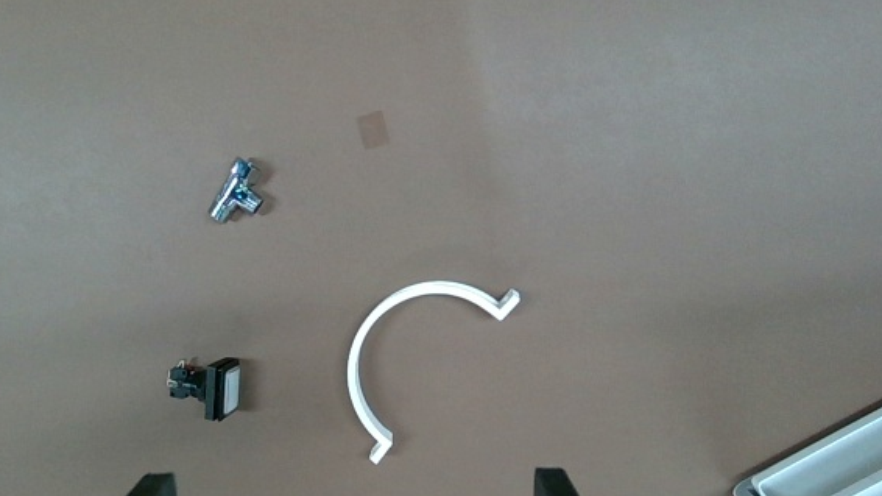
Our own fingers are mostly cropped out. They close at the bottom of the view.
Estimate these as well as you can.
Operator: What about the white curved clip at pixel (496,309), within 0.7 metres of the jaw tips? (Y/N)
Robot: Y
